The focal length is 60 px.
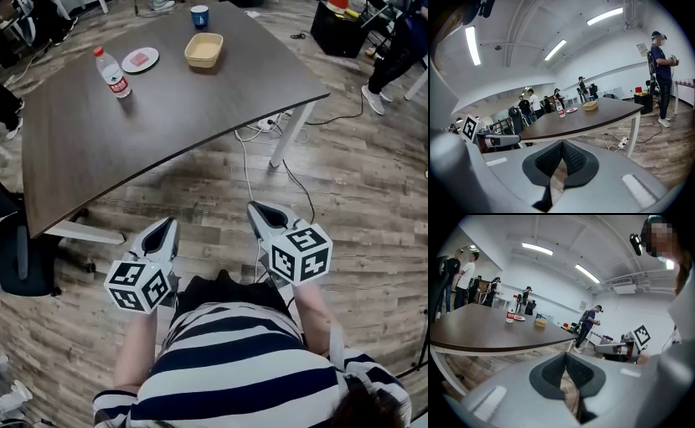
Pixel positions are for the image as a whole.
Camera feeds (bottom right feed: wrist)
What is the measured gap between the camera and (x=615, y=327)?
2468 mm

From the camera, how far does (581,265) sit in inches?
91.95

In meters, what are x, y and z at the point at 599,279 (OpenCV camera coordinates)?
(1.960, -2.307, 2.780)

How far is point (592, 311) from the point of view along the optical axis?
173.9 centimetres

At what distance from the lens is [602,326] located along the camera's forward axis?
3.18 m

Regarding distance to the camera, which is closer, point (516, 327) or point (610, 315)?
point (516, 327)

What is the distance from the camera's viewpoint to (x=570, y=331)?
2498 mm

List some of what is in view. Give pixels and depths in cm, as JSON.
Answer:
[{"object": "shallow tan tub", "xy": [540, 322], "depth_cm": 66.8}]

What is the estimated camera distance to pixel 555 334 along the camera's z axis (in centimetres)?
60.8

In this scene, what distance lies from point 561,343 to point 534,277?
384.4 cm

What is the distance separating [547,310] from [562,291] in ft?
4.63

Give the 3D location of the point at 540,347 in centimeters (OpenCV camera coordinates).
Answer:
(-14.8, 16.8, 37.1)

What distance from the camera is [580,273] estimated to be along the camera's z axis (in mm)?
2927

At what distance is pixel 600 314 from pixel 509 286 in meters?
5.56

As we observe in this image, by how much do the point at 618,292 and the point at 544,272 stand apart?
405.1 cm

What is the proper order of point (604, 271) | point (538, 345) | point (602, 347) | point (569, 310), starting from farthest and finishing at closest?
point (569, 310), point (604, 271), point (538, 345), point (602, 347)

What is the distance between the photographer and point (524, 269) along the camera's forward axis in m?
2.55

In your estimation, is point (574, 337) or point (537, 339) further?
point (574, 337)
